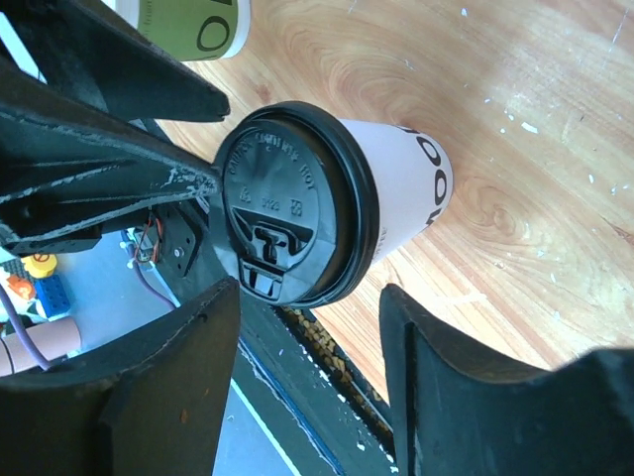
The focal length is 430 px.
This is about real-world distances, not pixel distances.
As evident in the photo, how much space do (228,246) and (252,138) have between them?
51 mm

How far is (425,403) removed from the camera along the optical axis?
0.253 ft

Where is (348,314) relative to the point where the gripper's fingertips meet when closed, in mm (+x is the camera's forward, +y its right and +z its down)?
(176, 27, 42)

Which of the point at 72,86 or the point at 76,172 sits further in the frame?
the point at 72,86

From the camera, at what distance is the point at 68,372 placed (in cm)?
6.8

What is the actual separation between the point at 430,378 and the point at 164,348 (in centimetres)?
5.2

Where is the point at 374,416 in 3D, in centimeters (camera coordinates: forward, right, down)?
(34.6, 4.8, 14.5)

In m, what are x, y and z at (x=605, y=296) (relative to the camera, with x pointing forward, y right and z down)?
(0.207, 0.144, 0.029)

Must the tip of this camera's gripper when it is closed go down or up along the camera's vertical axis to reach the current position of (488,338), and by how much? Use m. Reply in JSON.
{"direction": "down", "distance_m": 0.043}

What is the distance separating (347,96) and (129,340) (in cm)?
22.9

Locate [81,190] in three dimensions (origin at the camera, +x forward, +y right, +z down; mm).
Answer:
(166, -92, -18)

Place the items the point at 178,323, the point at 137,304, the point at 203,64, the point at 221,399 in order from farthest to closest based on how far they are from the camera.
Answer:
the point at 137,304 > the point at 203,64 > the point at 221,399 > the point at 178,323

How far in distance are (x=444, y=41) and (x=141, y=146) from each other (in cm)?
17.2

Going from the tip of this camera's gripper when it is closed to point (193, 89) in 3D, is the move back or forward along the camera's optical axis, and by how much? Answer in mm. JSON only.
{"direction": "forward", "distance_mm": 42}

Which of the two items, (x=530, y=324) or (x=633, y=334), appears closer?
(x=633, y=334)

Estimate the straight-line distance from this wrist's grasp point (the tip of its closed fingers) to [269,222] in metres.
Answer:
0.041

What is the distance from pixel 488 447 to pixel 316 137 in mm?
129

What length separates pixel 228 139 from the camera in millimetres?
186

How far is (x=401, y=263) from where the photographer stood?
28.3 centimetres

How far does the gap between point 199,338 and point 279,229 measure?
0.076m

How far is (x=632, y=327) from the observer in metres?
0.202

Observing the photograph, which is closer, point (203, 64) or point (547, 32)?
point (547, 32)

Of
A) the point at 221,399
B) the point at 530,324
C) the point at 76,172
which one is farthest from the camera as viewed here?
the point at 530,324

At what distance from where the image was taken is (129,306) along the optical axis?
588 millimetres

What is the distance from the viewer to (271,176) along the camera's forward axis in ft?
0.569

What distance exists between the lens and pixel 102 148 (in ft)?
0.491

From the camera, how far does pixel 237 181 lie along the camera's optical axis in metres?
0.188
